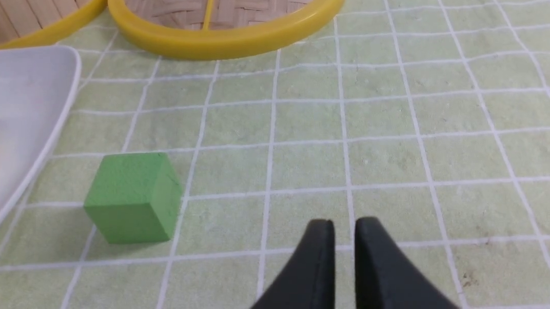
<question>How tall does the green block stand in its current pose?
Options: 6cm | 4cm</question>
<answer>4cm</answer>
